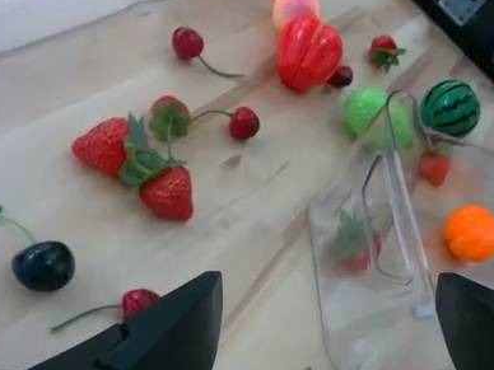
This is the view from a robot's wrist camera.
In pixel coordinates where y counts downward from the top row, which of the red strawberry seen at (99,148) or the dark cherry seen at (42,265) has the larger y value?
The dark cherry
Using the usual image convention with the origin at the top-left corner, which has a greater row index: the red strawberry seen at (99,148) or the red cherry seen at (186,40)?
The red strawberry
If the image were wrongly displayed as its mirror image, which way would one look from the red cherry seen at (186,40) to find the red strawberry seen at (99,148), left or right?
Right
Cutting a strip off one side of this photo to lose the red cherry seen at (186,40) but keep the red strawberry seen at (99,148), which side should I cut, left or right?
Right
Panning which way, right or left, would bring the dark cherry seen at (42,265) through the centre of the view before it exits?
Left
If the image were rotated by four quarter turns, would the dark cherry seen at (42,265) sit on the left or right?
Left
